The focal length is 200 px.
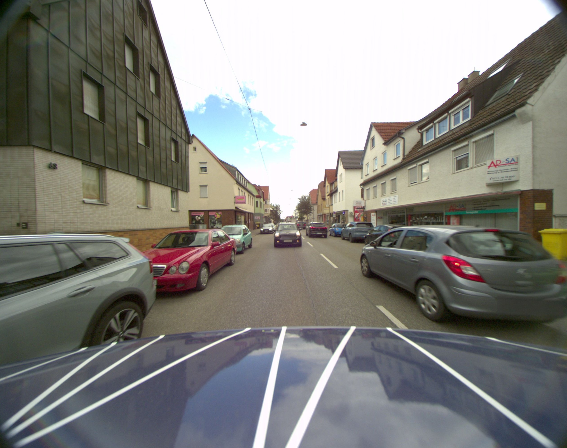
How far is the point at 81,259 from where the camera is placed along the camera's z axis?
226cm

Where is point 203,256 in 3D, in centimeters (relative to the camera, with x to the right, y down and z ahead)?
(-198, 80, 504)

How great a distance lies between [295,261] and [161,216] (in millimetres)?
7342

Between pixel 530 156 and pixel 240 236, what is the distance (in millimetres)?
12465

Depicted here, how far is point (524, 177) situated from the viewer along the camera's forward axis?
310 inches

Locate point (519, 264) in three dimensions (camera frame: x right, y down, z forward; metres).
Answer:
(2.40, 0.41, 2.05)

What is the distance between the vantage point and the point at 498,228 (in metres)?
9.30

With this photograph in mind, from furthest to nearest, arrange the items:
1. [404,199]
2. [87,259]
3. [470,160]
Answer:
1. [404,199]
2. [470,160]
3. [87,259]

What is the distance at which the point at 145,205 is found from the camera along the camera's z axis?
9.54m

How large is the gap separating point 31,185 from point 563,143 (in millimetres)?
17093

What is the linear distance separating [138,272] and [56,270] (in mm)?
1018

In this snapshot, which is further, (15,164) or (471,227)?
(471,227)

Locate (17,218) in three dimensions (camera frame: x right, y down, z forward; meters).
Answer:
(-6.70, -0.13, 5.17)

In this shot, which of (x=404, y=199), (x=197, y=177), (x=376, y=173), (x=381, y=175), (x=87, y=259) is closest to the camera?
(x=87, y=259)

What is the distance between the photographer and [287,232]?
13099 mm

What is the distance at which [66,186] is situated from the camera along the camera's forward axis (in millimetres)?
6017

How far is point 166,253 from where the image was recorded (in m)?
5.15

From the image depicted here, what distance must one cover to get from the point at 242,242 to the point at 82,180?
630 cm

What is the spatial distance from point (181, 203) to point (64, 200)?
662 centimetres

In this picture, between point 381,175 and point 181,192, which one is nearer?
point 181,192

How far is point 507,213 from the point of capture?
856cm

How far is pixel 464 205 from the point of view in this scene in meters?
10.7

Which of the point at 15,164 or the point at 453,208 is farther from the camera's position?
the point at 453,208
